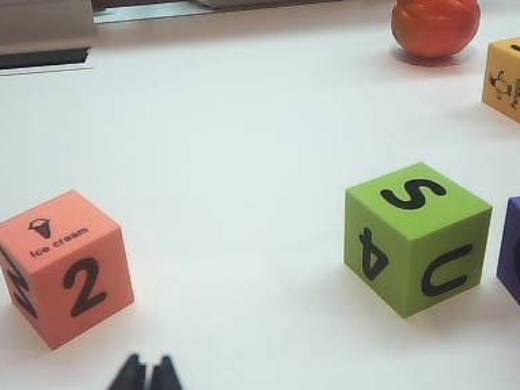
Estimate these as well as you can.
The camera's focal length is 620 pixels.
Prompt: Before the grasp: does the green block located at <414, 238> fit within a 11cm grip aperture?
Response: Yes.

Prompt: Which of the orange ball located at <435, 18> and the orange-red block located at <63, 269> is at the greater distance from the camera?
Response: The orange ball.

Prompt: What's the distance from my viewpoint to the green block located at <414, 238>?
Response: 28.7cm.

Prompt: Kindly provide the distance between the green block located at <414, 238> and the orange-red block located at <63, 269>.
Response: 16.7cm.

